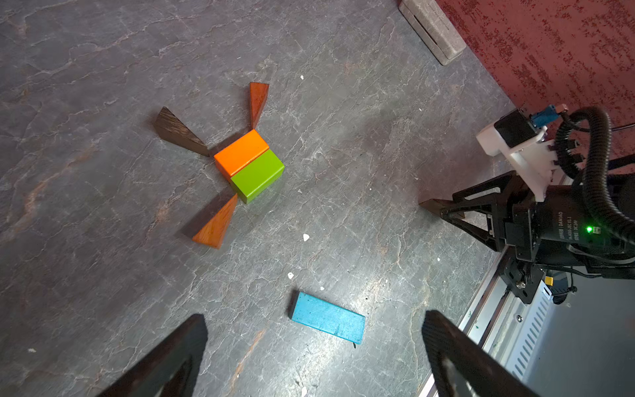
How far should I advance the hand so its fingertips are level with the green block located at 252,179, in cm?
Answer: 18.1
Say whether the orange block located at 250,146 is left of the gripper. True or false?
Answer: true
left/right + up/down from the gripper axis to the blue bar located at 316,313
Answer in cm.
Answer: right: 0.2, down: 14.1
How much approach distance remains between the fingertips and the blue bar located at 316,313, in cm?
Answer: 11.1
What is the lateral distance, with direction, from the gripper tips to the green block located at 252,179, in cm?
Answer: left: 7.3
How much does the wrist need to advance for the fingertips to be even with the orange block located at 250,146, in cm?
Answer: 20.7
